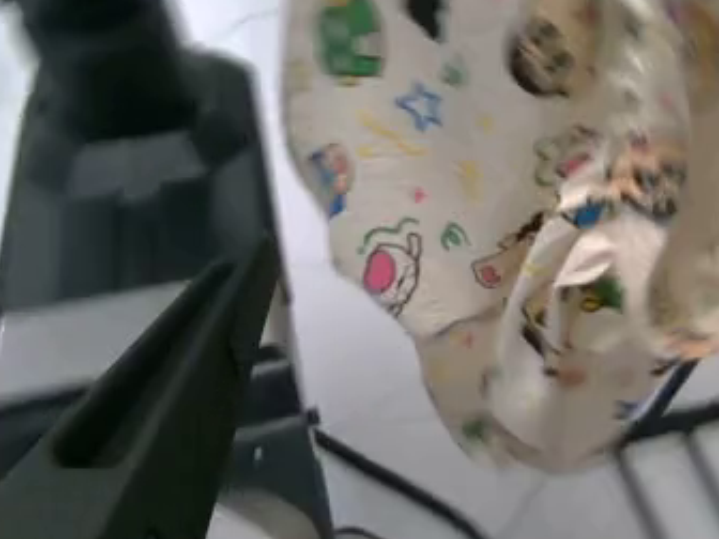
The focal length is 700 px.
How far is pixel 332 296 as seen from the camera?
1336mm

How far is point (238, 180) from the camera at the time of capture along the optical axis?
43.6 cm

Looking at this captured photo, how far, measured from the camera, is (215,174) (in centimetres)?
43.9

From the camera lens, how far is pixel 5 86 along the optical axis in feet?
5.503

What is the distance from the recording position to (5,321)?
0.386 m

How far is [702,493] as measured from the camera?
1103 millimetres

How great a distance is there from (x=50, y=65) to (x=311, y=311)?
921mm

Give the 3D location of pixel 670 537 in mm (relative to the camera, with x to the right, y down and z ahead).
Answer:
(507, 440, 1058)

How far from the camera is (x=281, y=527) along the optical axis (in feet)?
1.056

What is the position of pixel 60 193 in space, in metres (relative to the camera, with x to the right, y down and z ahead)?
(-0.169, -0.044, 0.434)

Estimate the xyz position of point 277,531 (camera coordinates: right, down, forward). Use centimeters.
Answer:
(-3.5, 11.7, 32.0)

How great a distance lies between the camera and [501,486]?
43.86 inches

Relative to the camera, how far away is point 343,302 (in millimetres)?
1326

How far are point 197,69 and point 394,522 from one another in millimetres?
820

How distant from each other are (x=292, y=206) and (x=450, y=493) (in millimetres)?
677

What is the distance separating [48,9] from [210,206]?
0.129m
